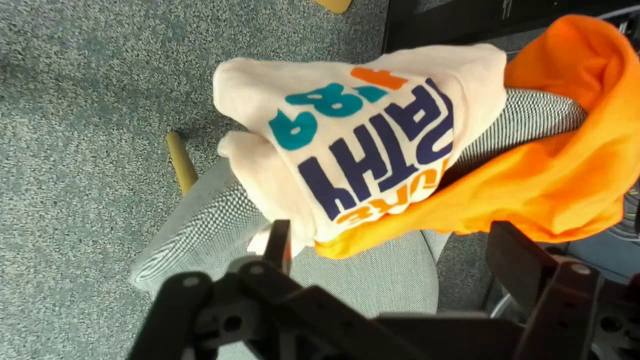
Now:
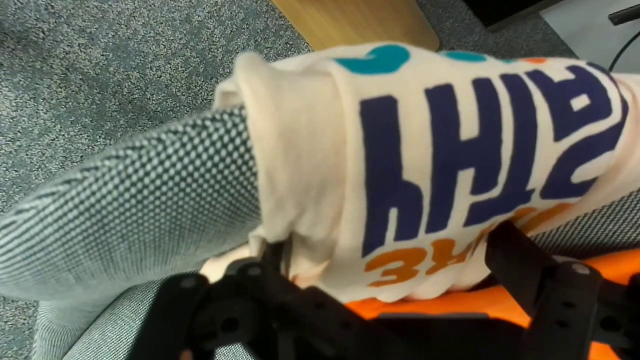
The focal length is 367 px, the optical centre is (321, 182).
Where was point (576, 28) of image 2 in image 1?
out of view
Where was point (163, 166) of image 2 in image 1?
[216, 218]
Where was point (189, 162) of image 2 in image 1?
[228, 213]
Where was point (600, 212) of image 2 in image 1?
[485, 135]
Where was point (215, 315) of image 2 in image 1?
on the gripper
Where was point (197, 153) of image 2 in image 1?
[230, 208]
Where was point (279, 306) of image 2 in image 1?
on the gripper
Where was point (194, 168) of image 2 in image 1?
[231, 214]
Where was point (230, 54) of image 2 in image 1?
[190, 8]
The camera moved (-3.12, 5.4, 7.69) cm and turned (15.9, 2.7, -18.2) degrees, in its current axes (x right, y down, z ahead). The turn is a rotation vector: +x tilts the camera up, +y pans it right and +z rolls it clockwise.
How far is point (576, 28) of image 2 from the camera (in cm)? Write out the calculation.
In image 1: out of view, so can't triangulate
Depth ≈ 107.3 cm
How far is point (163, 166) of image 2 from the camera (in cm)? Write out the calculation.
In image 1: (216, 218)
Lens distortion: small
Corrected for the turn = (216, 218) rotated by (-15.9, -2.7, 18.2) degrees = (167, 285)
Parallax in y = 285 - 166 = 119 px
Pixels from centre = 285 - 182 = 103 px
Depth = (focal length · move down - pixels from centre · move ahead) / parallax = (367 · 5.4 - 103 · 7.69) / 119 = (1981.8 - 792.07) / 119 = 1189.73 / 119 = 10.0 cm
